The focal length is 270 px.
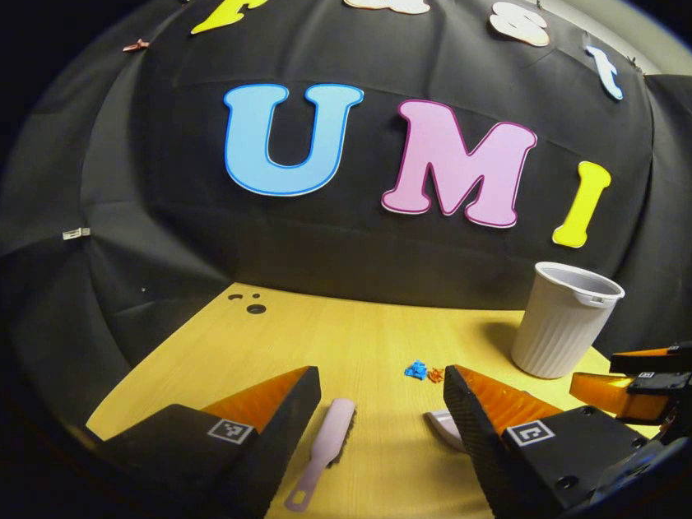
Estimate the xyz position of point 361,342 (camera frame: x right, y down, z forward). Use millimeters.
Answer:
(32, 217, 577)

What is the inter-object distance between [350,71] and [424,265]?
585 millimetres

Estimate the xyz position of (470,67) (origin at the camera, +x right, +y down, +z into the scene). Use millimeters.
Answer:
(275, -518, 410)

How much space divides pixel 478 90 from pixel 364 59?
282 millimetres

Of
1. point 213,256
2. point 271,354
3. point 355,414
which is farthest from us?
point 213,256

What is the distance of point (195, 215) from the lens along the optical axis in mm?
674

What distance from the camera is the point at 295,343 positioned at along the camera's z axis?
557mm

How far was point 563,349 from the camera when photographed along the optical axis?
366 millimetres

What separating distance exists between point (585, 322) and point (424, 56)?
0.738 m

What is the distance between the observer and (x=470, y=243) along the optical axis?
627 mm

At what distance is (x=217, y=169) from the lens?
60.5 centimetres

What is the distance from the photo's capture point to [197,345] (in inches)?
19.32

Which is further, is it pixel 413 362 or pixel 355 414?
pixel 413 362

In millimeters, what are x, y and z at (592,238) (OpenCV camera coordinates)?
(752, -67, 540)

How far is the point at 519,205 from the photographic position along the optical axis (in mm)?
555

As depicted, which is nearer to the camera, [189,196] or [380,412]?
[380,412]

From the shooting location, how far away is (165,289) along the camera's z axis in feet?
2.337

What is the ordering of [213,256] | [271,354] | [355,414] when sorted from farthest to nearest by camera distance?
[213,256] → [271,354] → [355,414]

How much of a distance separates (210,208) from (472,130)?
71.8cm

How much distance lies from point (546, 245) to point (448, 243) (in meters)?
0.310

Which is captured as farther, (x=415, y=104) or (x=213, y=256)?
(x=213, y=256)

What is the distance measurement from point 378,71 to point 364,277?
23.50 inches

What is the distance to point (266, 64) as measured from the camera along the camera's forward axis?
458 millimetres
